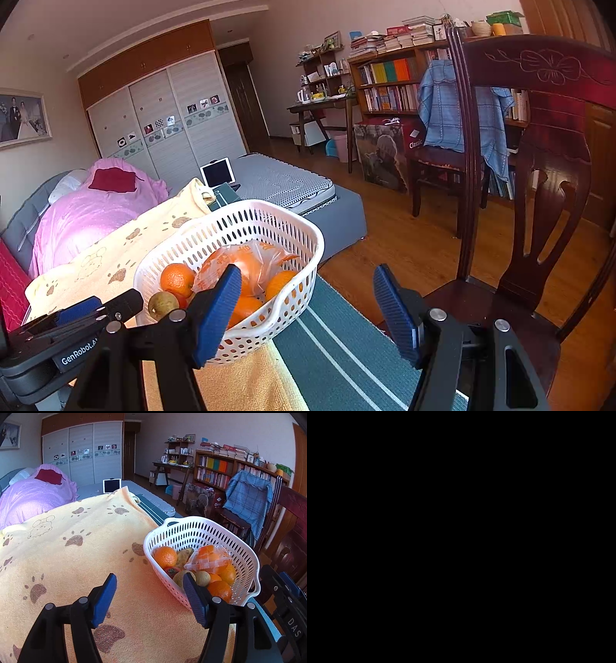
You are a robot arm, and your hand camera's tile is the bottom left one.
Of the spot at pixel (210, 500) and the brownish kiwi-like fruit at (202, 578), the lower depth value goes to the brownish kiwi-like fruit at (202, 578).
The camera sees the red persimmon at (171, 571) at a depth of 16 centimeters.
Measured from the camera, the closer of the white perforated basket at (243, 548) and the bookshelf at (223, 468) is the white perforated basket.
The yellow paw-print blanket at (69, 554) has a depth from the camera of 22 centimeters.
